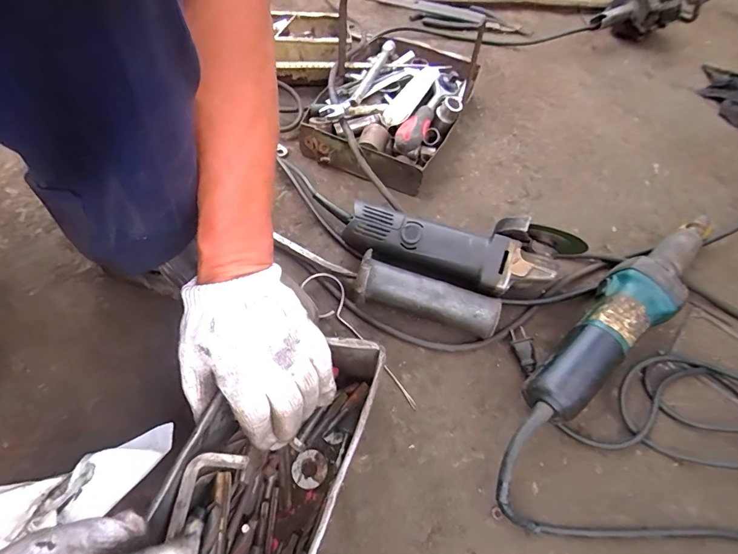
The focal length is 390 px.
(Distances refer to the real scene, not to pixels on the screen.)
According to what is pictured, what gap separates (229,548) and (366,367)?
186 millimetres

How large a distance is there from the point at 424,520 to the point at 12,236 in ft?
1.94

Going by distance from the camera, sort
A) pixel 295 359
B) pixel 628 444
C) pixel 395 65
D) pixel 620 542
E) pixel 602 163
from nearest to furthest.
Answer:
pixel 295 359, pixel 620 542, pixel 628 444, pixel 602 163, pixel 395 65

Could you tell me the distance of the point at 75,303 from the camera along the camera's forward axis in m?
0.46

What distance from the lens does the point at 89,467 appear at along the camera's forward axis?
1.117 ft

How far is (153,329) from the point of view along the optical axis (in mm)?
453

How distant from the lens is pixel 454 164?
65.4 centimetres

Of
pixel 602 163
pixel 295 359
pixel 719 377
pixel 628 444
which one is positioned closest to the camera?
pixel 295 359

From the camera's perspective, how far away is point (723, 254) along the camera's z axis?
540 mm

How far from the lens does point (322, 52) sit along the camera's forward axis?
0.70 metres

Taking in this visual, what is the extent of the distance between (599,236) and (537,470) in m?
0.35

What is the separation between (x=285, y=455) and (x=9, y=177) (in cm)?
55.0

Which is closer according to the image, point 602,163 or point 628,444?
point 628,444

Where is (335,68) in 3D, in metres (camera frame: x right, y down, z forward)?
(-0.055, -0.346, 0.654)

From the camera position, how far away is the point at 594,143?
0.70 metres

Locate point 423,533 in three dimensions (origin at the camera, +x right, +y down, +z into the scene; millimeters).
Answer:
(50, 237, 366)

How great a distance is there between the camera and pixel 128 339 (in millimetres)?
445

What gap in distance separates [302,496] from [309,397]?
0.11 m

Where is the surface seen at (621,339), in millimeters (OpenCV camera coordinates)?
(259, 64, 404)

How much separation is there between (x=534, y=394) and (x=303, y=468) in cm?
23.6

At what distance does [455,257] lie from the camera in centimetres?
47.4

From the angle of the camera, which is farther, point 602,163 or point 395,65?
point 395,65

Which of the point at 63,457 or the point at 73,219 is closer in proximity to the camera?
the point at 73,219
